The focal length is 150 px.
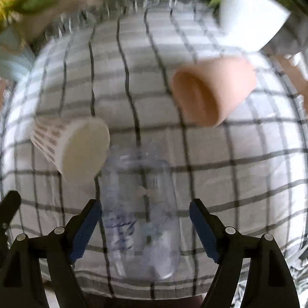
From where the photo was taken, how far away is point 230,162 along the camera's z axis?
6.57 inches

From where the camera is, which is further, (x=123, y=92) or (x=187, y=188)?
(x=123, y=92)

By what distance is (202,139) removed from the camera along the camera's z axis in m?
0.174

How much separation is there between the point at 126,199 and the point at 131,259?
2.88 inches

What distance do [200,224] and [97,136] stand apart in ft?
0.418

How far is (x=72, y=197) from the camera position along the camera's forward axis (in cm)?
16.8

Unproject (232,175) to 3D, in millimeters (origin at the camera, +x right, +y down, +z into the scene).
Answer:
(99, 25, 164)

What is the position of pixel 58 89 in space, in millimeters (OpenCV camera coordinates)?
(-169, -120, 203)

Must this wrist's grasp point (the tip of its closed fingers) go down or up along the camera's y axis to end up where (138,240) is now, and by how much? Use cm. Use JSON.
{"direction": "down", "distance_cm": 4.7}

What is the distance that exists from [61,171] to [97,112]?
103 mm

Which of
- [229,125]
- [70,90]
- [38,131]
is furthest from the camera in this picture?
[70,90]

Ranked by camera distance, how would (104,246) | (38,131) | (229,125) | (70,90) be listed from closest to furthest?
(38,131) → (104,246) → (229,125) → (70,90)

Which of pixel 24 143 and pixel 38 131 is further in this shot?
pixel 24 143

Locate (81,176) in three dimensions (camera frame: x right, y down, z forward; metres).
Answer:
(-0.078, 0.023, 0.144)

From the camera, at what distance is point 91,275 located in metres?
0.144

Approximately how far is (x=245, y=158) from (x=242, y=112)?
2.67 inches

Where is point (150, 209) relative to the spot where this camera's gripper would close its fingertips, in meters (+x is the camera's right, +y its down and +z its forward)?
(0.004, 0.013, 0.018)

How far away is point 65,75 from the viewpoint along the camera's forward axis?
0.685 feet

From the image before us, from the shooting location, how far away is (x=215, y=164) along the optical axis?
167mm

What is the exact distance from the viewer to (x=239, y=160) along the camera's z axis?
0.166m

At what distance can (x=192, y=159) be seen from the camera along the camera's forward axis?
0.170 meters

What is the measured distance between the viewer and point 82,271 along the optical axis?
146 millimetres

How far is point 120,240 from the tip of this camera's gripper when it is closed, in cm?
5.6

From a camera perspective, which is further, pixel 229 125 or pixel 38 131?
pixel 229 125

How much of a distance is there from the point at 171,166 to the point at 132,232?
86 mm

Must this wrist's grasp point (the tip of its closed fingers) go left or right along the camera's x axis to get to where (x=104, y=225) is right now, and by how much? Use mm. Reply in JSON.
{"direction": "left", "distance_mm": 54}

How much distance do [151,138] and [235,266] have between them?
0.508 ft
